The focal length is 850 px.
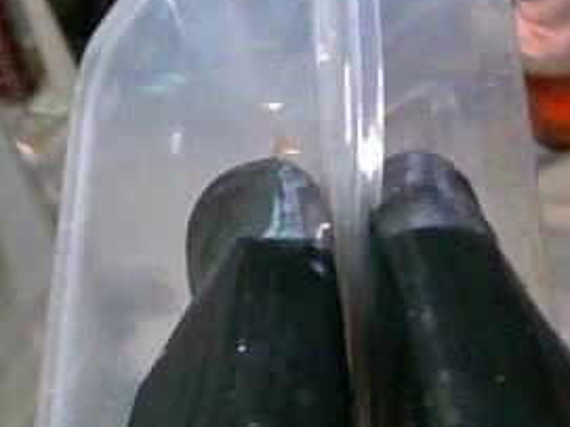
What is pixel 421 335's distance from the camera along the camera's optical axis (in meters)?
0.067

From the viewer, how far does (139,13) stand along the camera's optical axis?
14.4 cm

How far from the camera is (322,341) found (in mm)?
69

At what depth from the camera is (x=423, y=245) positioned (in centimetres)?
7.4

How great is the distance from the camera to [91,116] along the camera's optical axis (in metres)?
0.143

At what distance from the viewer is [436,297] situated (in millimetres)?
69

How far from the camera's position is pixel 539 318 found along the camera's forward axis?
72 millimetres

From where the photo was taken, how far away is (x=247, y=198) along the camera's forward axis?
88 millimetres

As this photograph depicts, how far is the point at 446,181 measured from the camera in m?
0.089

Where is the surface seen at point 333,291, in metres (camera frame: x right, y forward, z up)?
(0.004, 0.076, -0.007)
